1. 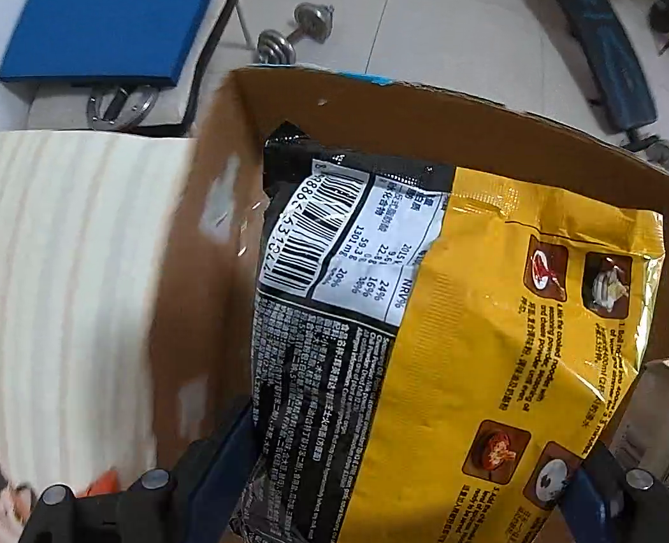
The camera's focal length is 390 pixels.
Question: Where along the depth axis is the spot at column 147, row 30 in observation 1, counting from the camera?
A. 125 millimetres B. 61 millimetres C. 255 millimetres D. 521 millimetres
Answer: D.

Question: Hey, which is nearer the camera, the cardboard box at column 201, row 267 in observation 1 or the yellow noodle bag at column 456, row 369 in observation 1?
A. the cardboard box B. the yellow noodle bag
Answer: B.

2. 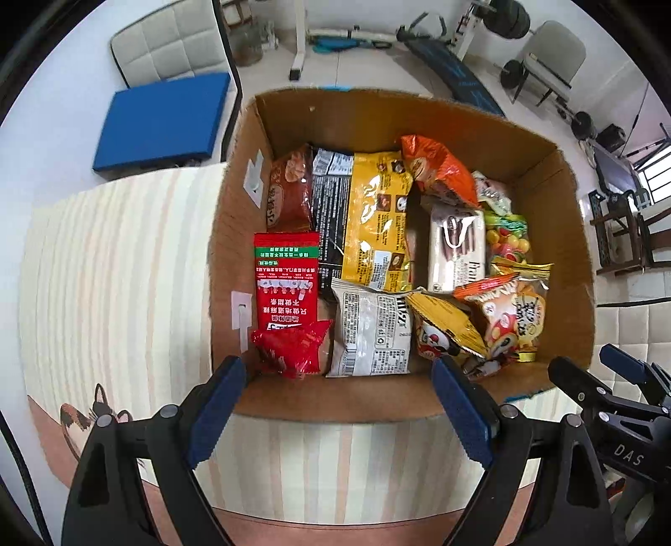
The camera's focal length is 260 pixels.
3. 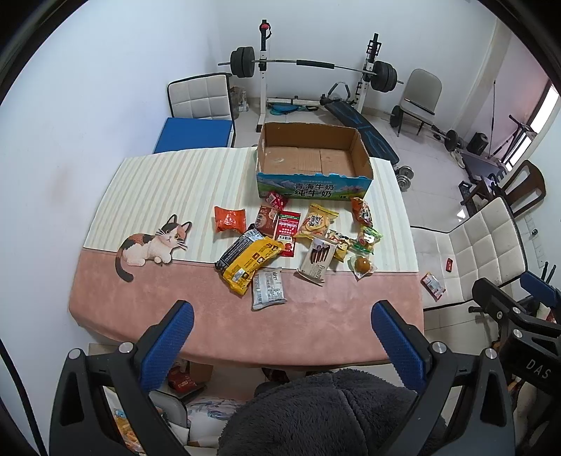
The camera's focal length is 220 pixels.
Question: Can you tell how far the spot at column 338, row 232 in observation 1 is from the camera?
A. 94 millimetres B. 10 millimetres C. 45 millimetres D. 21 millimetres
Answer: A.

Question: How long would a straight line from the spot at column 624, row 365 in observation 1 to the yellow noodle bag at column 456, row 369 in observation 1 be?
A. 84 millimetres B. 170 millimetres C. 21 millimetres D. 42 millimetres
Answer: D.

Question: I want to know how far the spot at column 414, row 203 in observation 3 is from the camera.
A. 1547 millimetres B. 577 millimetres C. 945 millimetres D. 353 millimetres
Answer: A.

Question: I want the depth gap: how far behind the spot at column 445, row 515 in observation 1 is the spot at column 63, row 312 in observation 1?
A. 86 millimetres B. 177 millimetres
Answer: B.

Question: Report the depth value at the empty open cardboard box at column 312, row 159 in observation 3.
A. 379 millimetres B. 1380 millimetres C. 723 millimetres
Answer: C.

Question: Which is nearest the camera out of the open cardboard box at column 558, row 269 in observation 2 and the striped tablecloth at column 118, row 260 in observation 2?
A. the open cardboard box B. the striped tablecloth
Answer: A.

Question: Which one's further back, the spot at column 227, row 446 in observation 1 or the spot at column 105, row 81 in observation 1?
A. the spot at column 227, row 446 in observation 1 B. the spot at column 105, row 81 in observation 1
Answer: B.

